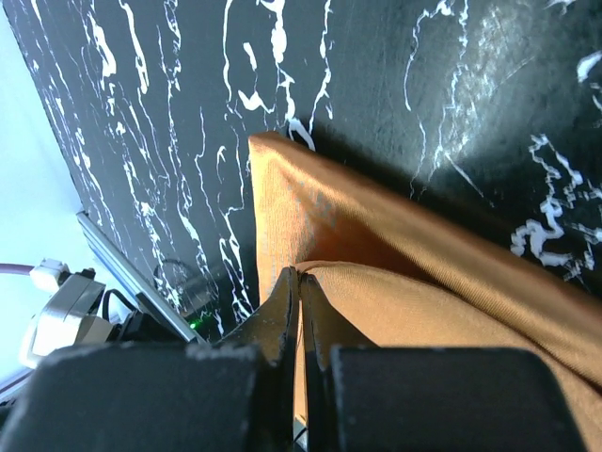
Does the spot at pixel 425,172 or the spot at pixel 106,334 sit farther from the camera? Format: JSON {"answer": "spot at pixel 106,334"}
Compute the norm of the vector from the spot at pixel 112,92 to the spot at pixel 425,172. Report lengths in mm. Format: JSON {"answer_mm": 262}
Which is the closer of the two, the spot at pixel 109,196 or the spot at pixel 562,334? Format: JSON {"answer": "spot at pixel 562,334"}
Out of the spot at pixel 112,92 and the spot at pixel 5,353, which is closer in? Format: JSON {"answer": "spot at pixel 112,92"}
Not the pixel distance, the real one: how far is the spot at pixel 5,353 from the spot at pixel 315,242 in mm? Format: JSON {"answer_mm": 765}
